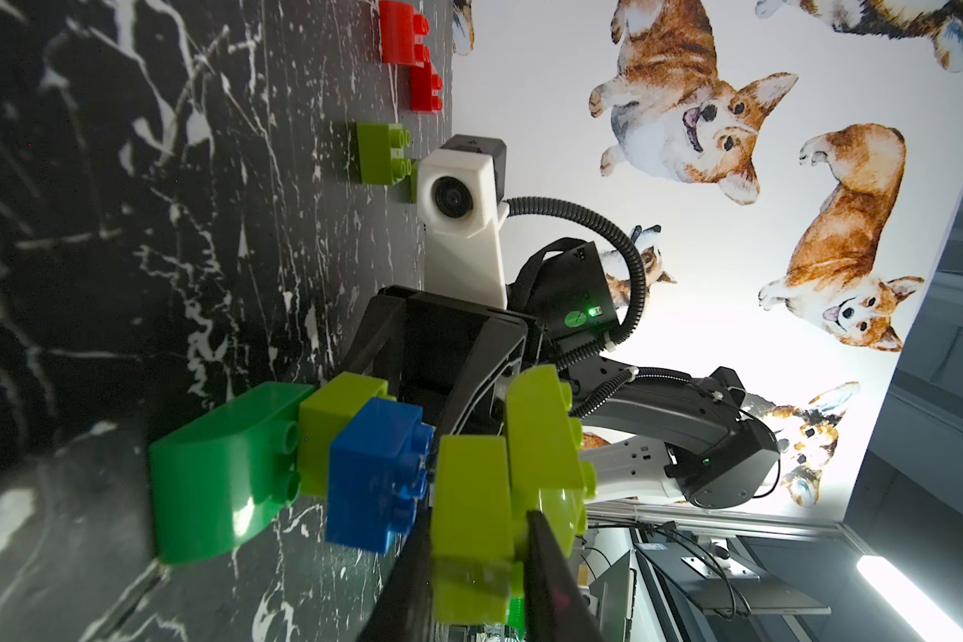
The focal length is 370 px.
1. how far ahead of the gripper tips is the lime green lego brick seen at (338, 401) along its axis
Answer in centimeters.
3.7 centimeters
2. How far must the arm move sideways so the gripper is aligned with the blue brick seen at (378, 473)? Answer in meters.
Left: 0.029 meters
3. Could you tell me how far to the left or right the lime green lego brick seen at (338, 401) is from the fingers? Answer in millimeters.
Left: 47 millimeters
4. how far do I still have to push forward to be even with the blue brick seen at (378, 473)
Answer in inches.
0.5 inches
